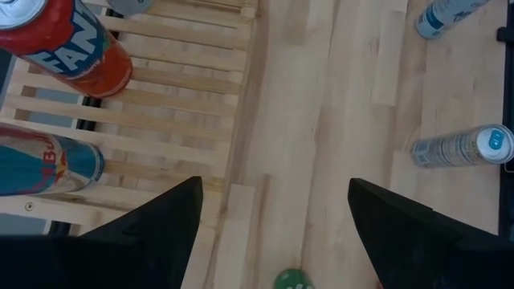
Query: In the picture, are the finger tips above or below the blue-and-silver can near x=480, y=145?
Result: below
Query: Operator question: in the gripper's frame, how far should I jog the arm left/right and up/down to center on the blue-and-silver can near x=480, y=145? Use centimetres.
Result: right: 27.2 centimetres and down: 5.5 centimetres
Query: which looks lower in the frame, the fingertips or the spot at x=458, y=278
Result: the spot at x=458, y=278
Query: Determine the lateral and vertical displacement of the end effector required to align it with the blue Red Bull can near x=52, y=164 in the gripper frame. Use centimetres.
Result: left: 17.0 centimetres and down: 2.5 centimetres
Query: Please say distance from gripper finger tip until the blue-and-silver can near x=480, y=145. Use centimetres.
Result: 35.0 centimetres
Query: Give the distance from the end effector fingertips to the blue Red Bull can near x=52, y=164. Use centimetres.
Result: 19.1 centimetres
